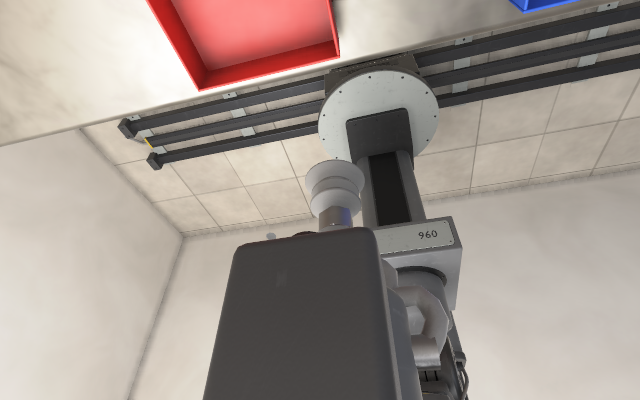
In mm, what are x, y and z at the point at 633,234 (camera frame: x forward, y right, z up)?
(1446, 1402, -154)

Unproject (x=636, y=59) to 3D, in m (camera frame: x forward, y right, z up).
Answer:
(1.198, 1.172, 0.520)

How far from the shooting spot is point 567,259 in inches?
56.89

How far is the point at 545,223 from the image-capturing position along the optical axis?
5.187 ft

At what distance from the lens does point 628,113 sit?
1414 millimetres

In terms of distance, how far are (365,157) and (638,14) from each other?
101.5cm

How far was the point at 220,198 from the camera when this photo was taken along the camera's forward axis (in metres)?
1.844

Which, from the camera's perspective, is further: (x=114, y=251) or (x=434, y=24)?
(x=114, y=251)

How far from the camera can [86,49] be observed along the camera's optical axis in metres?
0.367

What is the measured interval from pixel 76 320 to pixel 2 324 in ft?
0.883

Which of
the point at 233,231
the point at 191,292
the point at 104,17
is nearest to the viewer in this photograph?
the point at 104,17

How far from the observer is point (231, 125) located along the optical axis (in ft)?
4.717

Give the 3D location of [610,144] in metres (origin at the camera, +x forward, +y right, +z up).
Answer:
(1.541, 1.384, 0.264)

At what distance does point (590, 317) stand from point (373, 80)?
4.130 ft

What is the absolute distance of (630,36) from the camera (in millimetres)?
1148

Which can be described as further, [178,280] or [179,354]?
[178,280]

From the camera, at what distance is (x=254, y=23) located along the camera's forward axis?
342 mm

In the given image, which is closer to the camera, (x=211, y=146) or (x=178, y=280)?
(x=211, y=146)

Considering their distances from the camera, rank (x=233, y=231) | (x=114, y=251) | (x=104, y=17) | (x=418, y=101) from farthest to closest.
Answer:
(x=233, y=231) > (x=114, y=251) > (x=418, y=101) > (x=104, y=17)

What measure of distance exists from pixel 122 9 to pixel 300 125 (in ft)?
3.700

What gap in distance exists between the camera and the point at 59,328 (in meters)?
1.263

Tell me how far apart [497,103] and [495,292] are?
0.822 m

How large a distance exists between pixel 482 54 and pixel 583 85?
1.555 feet
